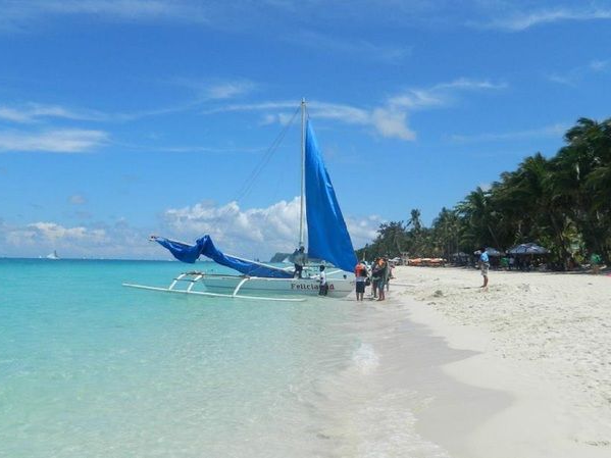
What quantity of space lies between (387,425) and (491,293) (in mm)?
14565

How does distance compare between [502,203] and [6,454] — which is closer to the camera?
[6,454]

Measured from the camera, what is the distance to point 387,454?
5021mm

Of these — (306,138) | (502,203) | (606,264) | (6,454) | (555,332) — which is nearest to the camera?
(6,454)

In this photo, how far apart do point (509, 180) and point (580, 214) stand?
25.5ft

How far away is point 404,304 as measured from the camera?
20.4m

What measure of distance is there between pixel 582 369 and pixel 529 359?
111 cm

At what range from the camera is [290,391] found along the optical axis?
303 inches

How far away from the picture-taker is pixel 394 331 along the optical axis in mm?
13475

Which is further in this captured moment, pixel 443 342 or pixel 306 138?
pixel 306 138

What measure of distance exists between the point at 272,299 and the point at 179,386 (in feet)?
45.4

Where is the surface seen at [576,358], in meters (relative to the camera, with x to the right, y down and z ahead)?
(3.68, 1.76, 7.93)

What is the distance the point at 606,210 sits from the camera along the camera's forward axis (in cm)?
3738

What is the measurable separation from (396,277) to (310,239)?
21778 mm

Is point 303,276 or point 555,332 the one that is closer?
point 555,332

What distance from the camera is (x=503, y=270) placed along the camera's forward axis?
48.9 meters

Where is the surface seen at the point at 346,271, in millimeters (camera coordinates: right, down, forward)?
(1686, 1780, 23922)

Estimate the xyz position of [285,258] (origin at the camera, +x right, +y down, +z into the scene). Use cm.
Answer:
(-104, 150, 2901)

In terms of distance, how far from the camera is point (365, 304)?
69.3 ft

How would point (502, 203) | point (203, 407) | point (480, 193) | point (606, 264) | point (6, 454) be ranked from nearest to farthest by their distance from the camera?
point (6, 454)
point (203, 407)
point (606, 264)
point (502, 203)
point (480, 193)

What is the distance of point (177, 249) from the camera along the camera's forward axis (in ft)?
78.9

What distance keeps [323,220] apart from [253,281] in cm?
420

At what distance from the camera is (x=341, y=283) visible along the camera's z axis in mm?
22629
